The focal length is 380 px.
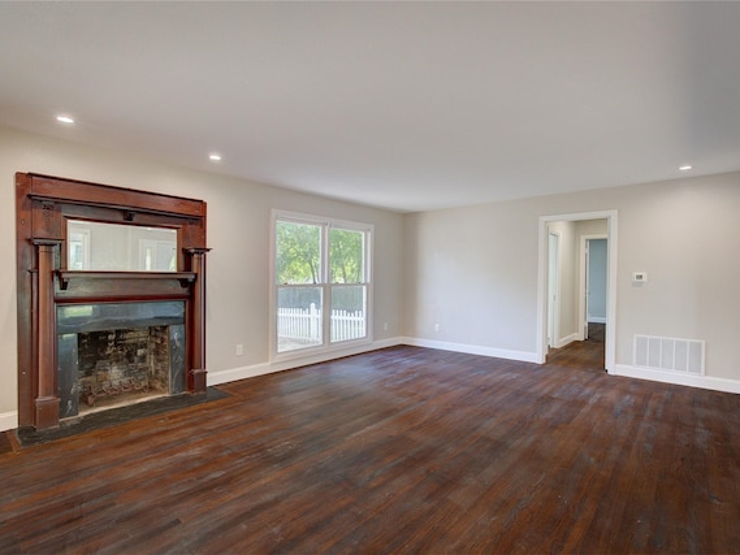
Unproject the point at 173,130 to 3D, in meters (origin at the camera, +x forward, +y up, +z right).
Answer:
(3.19, 1.23, -1.64)

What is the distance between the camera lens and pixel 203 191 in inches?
175

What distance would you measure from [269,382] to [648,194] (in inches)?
208

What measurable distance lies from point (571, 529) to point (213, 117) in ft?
11.6

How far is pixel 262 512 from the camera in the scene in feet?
6.92

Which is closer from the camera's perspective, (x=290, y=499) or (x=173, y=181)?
(x=290, y=499)

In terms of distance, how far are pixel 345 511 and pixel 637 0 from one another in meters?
2.85

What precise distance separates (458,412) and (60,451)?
3235mm

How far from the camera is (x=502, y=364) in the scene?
555cm

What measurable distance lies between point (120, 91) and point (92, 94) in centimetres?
21

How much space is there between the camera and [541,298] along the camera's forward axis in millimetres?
5591

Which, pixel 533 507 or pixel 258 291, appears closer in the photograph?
pixel 533 507

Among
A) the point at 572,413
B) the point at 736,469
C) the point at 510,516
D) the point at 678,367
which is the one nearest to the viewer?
the point at 510,516

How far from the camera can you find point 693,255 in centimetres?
448

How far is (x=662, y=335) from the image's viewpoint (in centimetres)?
467

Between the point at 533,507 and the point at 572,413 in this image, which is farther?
the point at 572,413

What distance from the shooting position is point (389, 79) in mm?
2329

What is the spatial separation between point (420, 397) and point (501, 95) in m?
2.99

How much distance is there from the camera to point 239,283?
188 inches

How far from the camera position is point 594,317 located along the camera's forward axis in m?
10.6

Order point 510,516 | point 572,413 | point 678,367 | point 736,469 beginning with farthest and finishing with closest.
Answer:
point 678,367, point 572,413, point 736,469, point 510,516

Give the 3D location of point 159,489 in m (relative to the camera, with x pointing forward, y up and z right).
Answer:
(2.34, -1.29, -1.29)

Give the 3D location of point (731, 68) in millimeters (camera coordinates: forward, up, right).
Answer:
(2137, 1190, 2055)
